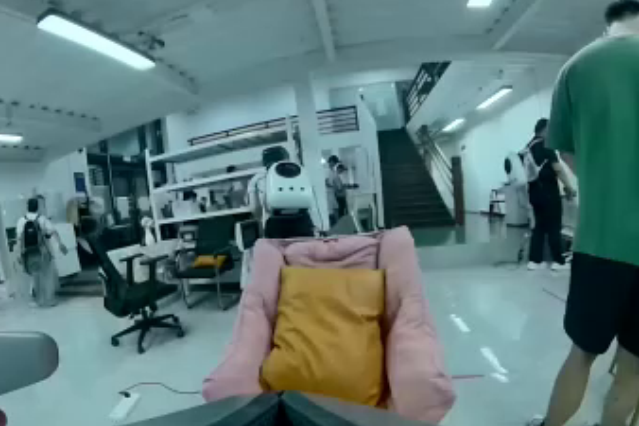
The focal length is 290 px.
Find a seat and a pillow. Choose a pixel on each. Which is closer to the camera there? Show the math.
Seat: at (129, 300), depth ≈ 210.2 cm
Pillow: at (326, 349), depth ≈ 78.9 cm
Compare the depths: 78.9 < 210.2
Closer to the camera: pillow
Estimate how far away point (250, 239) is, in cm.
248.0
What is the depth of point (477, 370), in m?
1.388
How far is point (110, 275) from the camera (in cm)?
205.1
